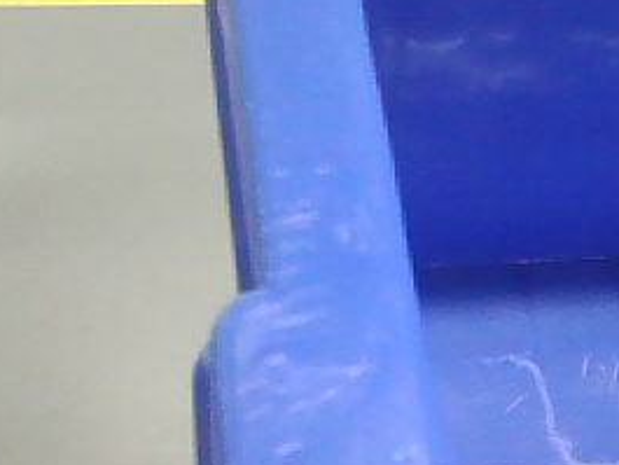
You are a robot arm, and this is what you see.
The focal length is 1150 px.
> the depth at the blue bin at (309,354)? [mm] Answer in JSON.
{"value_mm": 112}
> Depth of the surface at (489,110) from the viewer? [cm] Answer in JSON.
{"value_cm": 29.4}
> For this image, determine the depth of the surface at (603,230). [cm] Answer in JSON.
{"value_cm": 40.2}
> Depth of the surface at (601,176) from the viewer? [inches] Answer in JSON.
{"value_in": 13.6}
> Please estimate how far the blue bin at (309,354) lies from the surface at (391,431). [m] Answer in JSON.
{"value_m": 0.011}
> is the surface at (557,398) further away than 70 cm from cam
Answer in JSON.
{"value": false}
